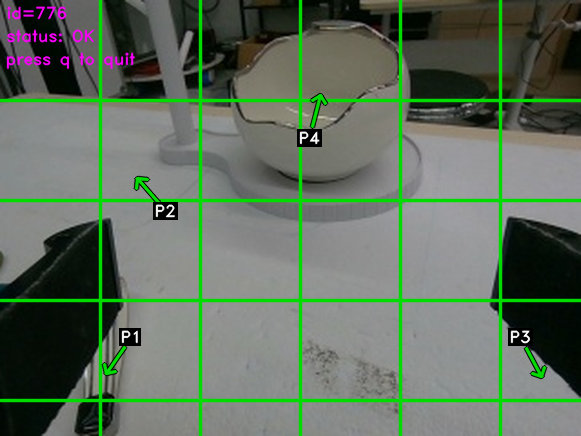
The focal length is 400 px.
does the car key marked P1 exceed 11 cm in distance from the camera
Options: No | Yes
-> Yes
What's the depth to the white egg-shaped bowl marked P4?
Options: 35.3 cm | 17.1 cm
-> 35.3 cm
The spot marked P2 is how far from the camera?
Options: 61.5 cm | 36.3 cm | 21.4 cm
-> 36.3 cm
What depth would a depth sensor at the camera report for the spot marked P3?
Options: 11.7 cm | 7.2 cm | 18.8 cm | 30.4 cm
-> 18.8 cm
